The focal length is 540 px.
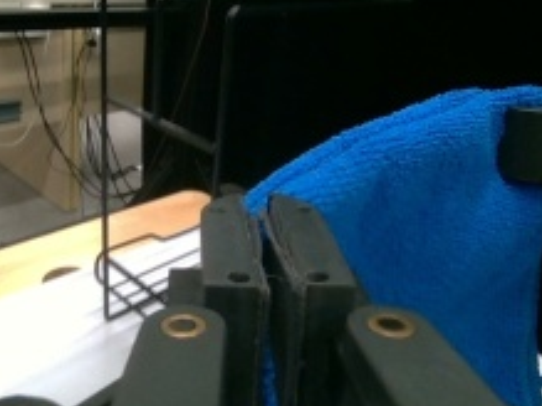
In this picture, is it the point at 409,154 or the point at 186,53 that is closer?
the point at 409,154

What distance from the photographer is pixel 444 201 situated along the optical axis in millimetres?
175

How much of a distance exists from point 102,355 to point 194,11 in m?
1.151

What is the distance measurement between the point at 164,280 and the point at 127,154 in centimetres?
153.6

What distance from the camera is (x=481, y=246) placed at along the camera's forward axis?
7.21 inches

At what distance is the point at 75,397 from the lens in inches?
13.95

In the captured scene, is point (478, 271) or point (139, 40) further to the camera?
point (139, 40)

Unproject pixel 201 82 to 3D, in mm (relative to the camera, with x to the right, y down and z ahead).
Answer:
(-194, -330, 1469)

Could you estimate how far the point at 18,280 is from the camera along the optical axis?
1.564ft

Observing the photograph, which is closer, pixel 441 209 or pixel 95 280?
pixel 441 209

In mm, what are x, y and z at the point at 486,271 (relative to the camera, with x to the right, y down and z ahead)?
(70, 22, 186)

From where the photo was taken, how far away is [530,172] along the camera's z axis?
7.29 inches

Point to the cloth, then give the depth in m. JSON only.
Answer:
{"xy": [404, 236], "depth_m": 0.169}

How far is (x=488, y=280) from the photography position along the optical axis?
18.8cm

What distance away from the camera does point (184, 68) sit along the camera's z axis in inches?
56.59

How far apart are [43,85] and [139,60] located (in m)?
0.353

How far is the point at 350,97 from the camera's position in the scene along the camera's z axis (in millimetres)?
1405
